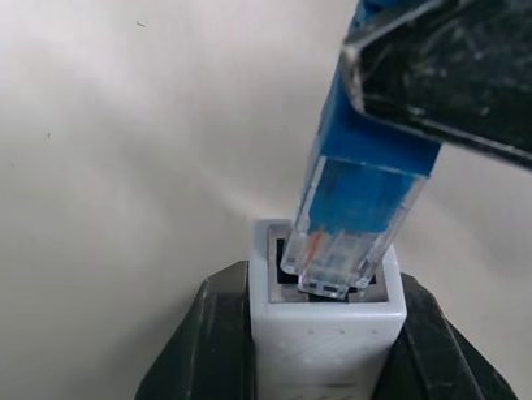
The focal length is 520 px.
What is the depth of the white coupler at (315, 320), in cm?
7.1
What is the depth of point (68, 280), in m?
0.097
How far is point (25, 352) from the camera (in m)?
0.092
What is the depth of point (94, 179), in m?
0.104
